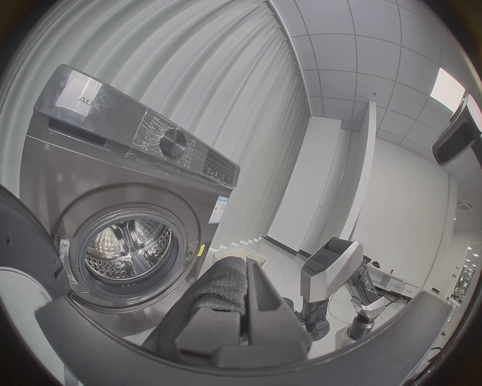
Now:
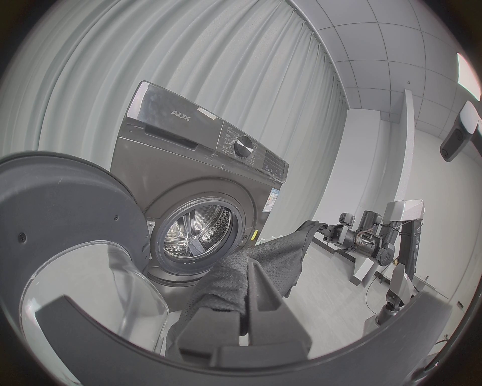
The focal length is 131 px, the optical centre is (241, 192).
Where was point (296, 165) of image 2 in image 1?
[255, 170]
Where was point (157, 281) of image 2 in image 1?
[92, 308]
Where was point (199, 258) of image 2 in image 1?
[138, 280]
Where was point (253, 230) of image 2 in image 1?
[199, 245]
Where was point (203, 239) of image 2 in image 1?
[149, 254]
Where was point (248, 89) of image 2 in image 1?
[206, 86]
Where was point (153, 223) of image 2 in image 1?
[67, 243]
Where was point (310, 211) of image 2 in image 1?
[269, 218]
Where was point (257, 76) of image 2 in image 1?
[218, 74]
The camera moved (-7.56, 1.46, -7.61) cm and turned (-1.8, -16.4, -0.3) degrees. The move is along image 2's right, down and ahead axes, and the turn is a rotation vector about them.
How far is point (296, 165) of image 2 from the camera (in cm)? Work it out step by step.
In image 1: (255, 170)
Lens distortion: small
Without the rotation = (255, 170) rotated by (1.8, 16.4, 0.3) degrees = (296, 164)
Parallax in y = 164 - 165 = -1 px, too small to triangulate
Estimated depth: about 147.3 cm
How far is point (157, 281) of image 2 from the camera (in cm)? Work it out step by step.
In image 1: (92, 308)
Lens distortion: too large to triangulate
Estimated depth: about 34.4 cm
